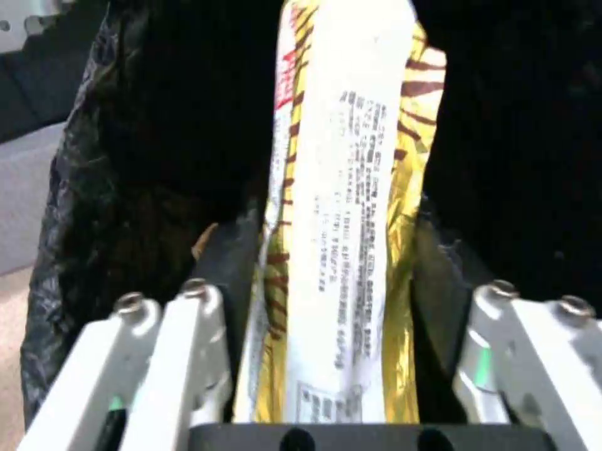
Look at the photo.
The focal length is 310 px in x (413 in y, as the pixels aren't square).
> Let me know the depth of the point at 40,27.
Around 430 millimetres.
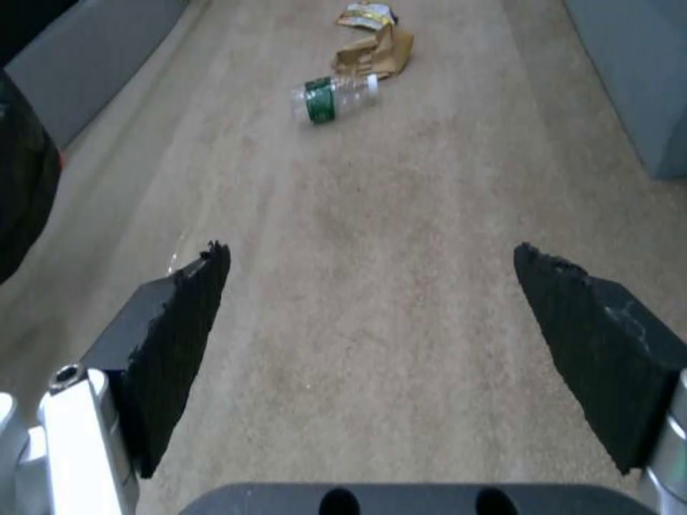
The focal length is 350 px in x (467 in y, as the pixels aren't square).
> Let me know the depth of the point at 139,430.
Around 72 millimetres.
